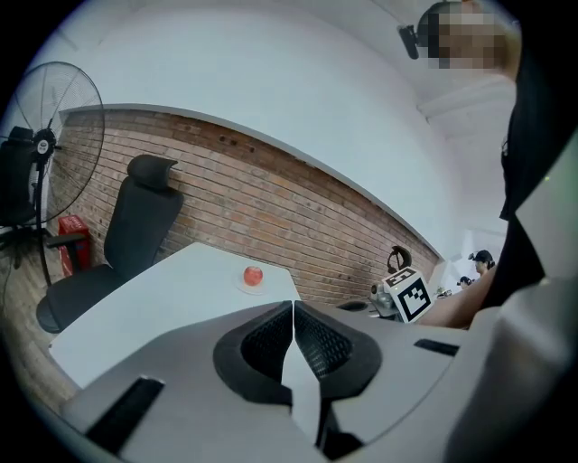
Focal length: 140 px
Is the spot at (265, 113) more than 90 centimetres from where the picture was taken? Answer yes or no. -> no
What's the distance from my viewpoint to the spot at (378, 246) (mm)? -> 1118
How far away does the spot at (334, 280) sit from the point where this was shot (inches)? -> 41.3
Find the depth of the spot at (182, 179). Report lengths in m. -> 0.656
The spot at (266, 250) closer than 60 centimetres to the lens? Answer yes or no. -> no
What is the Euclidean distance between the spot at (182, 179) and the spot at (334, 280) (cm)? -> 128.5
